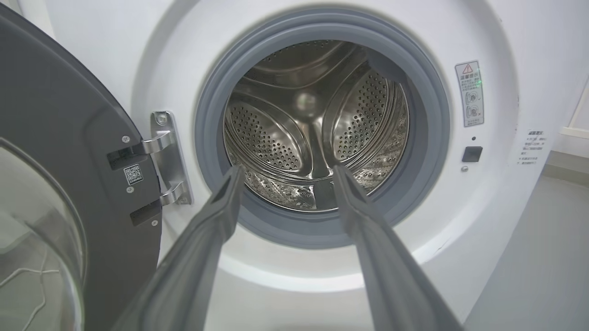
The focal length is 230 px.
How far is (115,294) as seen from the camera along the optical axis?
0.850 feet

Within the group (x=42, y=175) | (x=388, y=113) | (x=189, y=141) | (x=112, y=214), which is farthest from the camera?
(x=388, y=113)

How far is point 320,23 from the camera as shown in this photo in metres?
0.25

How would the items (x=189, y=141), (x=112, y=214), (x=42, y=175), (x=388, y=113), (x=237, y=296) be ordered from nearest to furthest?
(x=42, y=175), (x=112, y=214), (x=189, y=141), (x=237, y=296), (x=388, y=113)

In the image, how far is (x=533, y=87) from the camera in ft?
0.82

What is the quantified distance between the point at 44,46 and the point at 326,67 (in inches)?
21.52

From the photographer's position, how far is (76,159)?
0.685 ft

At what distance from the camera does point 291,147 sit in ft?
2.40

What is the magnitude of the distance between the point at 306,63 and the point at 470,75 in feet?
1.35

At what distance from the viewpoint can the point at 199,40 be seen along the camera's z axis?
0.26 metres

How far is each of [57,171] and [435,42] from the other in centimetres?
40.6

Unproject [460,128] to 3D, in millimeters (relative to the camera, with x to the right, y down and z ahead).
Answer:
(221, -41, 294)

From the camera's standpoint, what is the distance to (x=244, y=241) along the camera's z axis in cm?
38.4

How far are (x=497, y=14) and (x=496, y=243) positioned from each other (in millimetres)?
333

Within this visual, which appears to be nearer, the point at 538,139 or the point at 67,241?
the point at 67,241

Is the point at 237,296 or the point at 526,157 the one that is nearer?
the point at 526,157

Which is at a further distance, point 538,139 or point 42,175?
point 538,139

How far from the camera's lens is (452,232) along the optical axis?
0.35m

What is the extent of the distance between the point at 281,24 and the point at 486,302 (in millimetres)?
824

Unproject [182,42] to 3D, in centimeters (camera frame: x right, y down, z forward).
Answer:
(-12.7, -13.5, 25.9)

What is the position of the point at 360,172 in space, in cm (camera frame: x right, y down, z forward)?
(21.0, 3.9, 70.1)

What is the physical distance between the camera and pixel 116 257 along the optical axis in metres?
0.25

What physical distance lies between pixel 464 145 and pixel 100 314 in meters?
0.50
